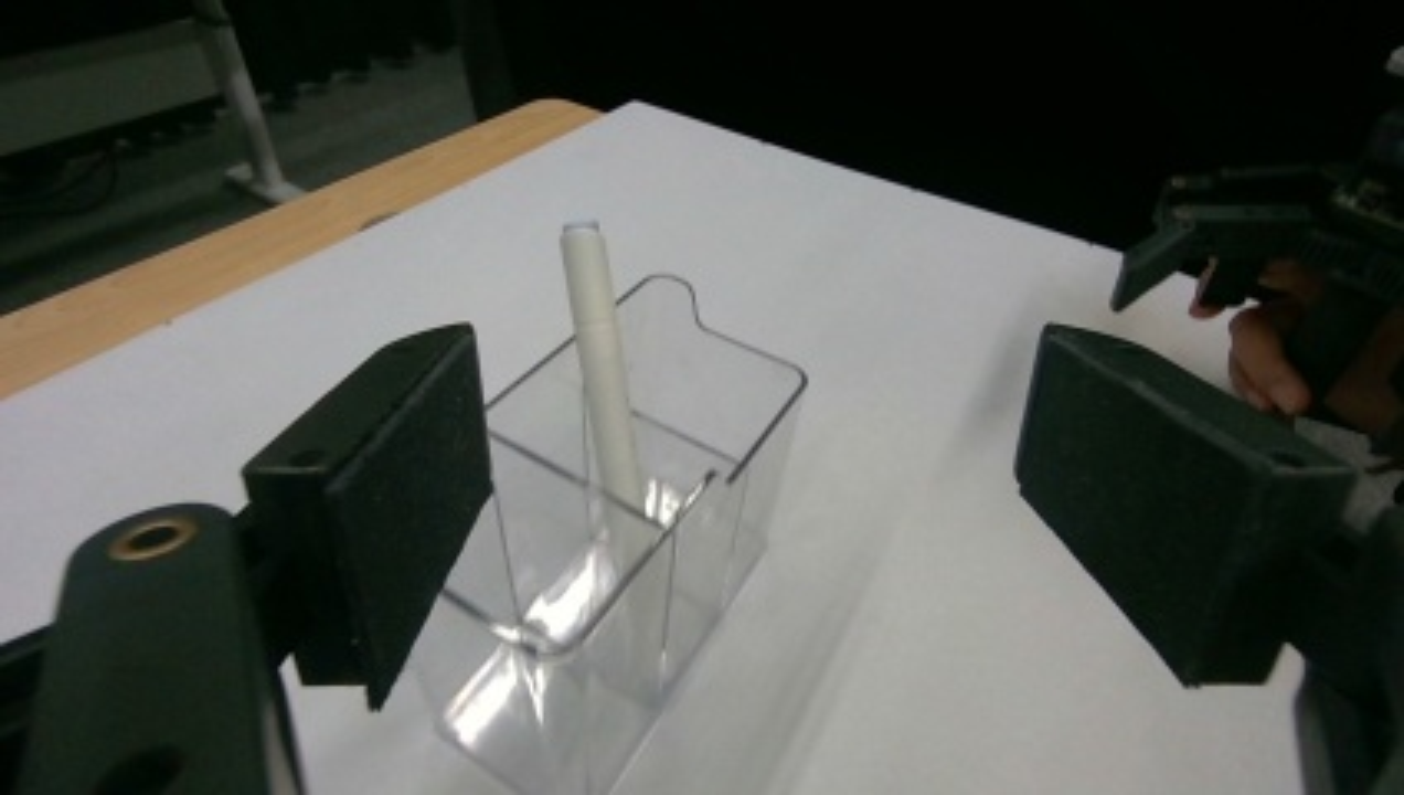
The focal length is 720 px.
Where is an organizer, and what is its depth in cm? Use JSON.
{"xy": [567, 660], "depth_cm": 14.5}
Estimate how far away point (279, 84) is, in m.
2.114
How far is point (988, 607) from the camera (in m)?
0.275
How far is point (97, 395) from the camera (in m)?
0.322
